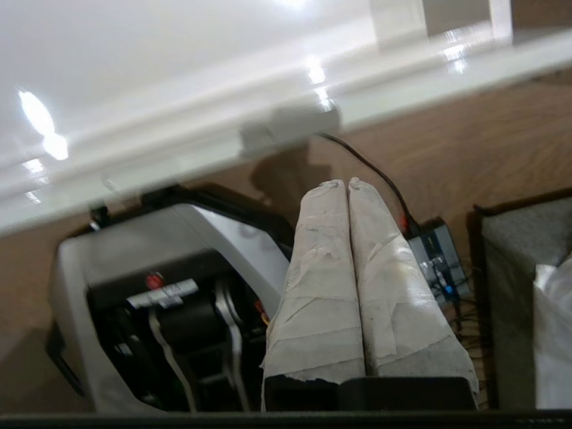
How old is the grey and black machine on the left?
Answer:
I can't tell its age from the photo.
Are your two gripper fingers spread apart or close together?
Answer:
They are close together, with their tips side by side.
Camera-wise, the spot near (263, 112) or the point at (493, 322), which is closer?
Answer:
The spot near (263, 112).
does the point at (11, 27) sit closer to the lens than the point at (136, 356) does
Answer:
Yes.
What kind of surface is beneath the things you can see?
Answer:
A brown, wood-look floor.
